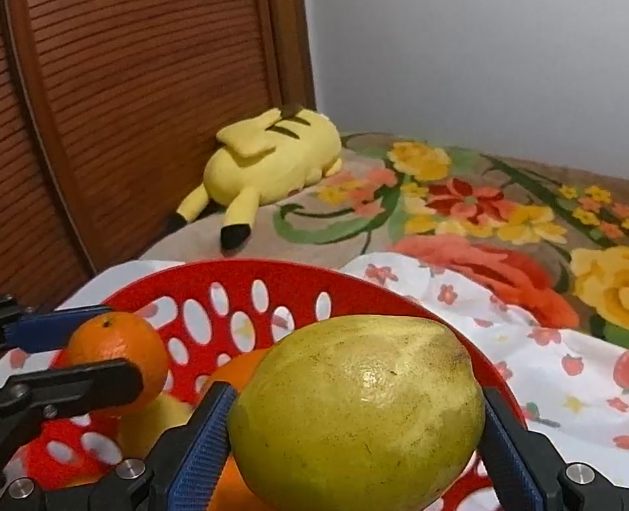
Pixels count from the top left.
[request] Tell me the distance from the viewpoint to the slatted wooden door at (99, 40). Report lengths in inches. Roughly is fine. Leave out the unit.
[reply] 27
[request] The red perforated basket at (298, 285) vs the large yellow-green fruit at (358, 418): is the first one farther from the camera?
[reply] Yep
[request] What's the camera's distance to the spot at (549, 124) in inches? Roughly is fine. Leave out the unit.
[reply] 63
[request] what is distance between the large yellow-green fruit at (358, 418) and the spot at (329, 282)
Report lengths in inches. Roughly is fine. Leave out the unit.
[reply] 7
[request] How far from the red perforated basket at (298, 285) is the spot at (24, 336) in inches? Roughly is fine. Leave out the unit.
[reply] 6
